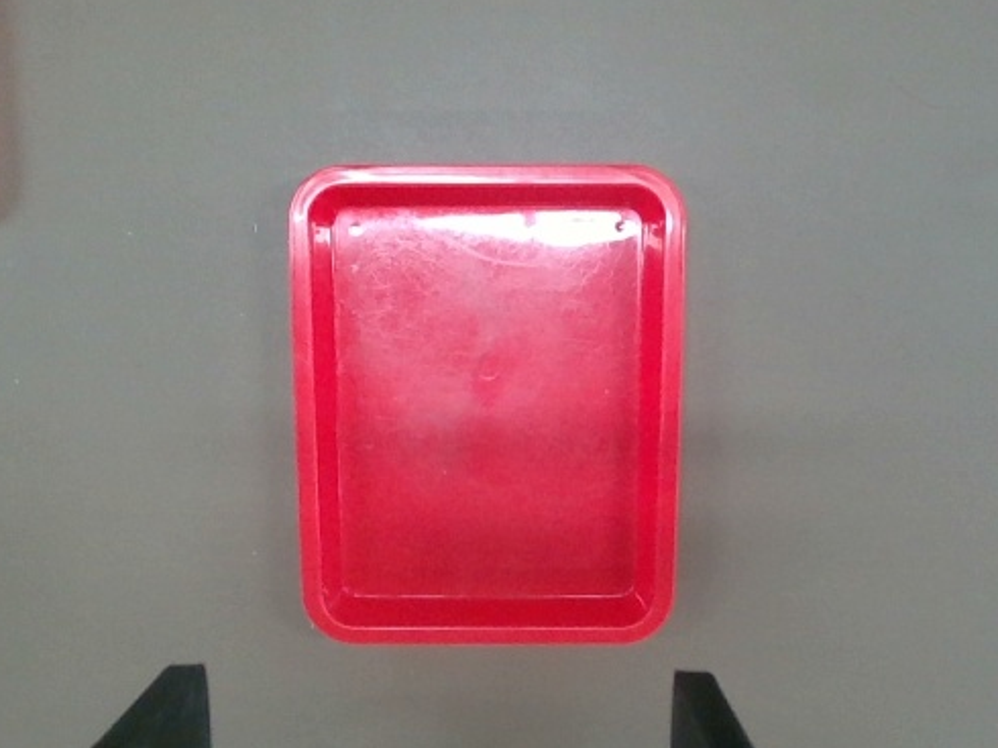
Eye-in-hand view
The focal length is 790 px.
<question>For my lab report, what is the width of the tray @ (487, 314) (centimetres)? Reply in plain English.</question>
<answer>The width across the tray @ (487, 314) works out to 26.2 cm.</answer>
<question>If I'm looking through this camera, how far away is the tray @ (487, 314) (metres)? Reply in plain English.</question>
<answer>Relative to the camera, the tray @ (487, 314) sits at a depth of 0.561 m.</answer>
